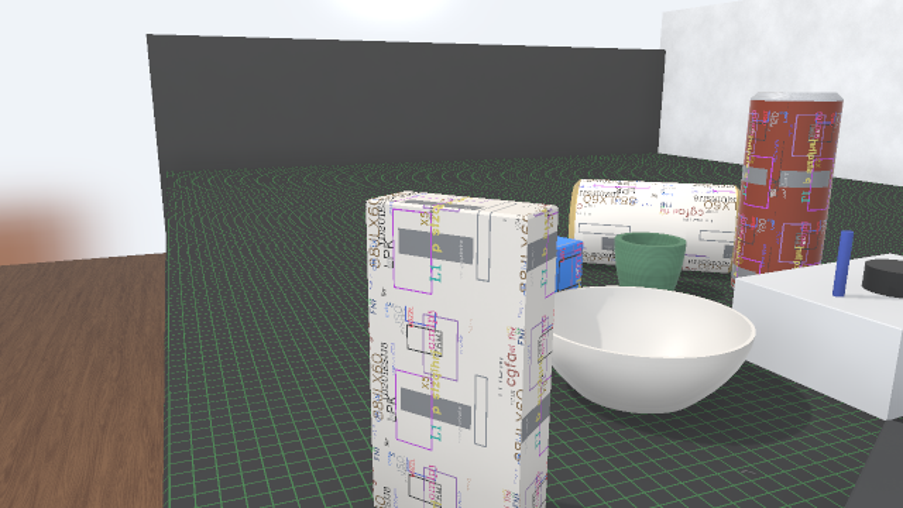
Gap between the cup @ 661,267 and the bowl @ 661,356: 3.5 in
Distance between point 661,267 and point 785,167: 3.8 in
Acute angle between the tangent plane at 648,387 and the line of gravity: 29°
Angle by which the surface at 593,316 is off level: 61°
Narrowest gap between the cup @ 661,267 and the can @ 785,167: 1.3 in
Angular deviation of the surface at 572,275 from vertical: 0°
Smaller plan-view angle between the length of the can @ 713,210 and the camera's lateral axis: 16°
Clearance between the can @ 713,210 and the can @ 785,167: 0.2 in
